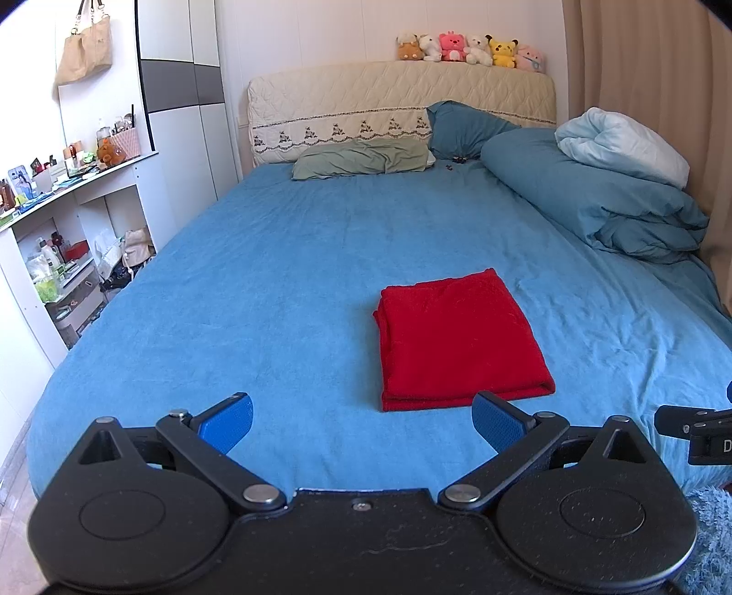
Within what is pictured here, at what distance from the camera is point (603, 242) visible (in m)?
0.685

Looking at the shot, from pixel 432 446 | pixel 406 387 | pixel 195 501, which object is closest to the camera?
pixel 195 501

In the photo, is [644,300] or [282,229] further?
[282,229]

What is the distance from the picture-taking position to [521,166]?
0.986 meters

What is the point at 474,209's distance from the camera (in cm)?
93.7

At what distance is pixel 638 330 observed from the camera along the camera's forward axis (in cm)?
45.7

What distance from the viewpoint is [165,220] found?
3.763 feet

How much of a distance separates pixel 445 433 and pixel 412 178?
1.167m

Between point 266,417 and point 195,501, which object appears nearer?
point 195,501

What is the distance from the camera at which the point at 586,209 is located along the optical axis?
68.1cm

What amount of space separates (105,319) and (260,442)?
531mm

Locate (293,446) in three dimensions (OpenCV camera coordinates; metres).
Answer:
(-0.081, 0.140, 0.355)

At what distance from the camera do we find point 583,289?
57.2cm

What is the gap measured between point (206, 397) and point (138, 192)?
3.298 ft

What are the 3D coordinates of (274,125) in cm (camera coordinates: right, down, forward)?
(-53.7, -113.9, 170.5)

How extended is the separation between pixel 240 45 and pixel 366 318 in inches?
82.99

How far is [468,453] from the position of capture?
0.331 meters

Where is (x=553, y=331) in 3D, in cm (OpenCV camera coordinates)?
(29.7, 1.8, 48.1)

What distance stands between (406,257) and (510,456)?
2.169 feet

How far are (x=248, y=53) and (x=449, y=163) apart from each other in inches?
56.87

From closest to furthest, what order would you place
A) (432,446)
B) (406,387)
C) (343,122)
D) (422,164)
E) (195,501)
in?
(195,501) → (432,446) → (406,387) → (422,164) → (343,122)

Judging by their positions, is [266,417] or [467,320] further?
[467,320]

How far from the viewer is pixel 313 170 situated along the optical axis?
4.655ft
